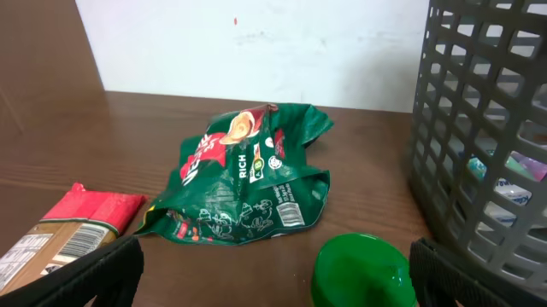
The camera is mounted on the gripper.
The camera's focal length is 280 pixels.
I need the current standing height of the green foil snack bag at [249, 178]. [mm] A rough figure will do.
109 millimetres.
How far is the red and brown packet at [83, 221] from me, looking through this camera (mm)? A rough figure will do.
288 millimetres.
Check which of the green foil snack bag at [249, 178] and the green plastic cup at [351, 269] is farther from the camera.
The green foil snack bag.
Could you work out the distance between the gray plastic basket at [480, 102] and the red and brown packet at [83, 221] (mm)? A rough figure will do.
381 millimetres.
